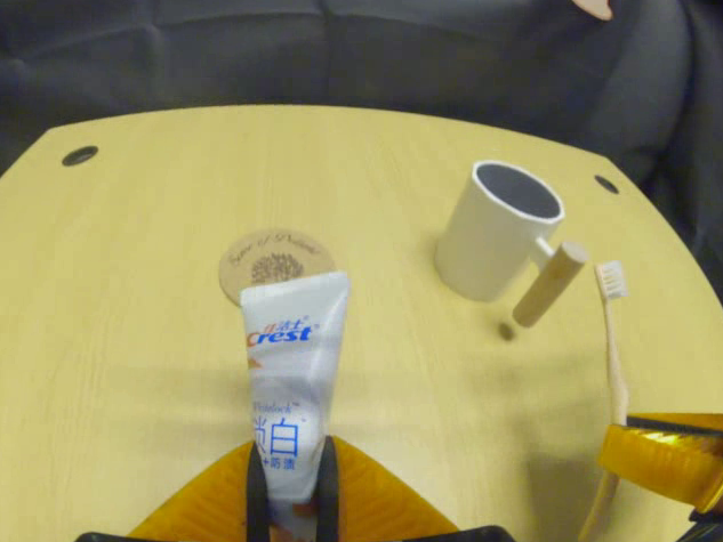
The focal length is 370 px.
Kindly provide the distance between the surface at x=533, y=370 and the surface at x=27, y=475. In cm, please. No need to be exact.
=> 40 centimetres or so.
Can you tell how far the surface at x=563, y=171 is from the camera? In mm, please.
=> Maybe 565 millimetres.
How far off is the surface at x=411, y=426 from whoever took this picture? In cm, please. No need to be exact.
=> Depth: 22 centimetres.
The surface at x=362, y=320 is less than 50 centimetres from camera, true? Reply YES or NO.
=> YES
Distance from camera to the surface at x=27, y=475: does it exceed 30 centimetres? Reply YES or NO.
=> NO
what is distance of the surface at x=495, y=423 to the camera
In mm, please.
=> The camera is 233 millimetres from the surface at x=495, y=423.
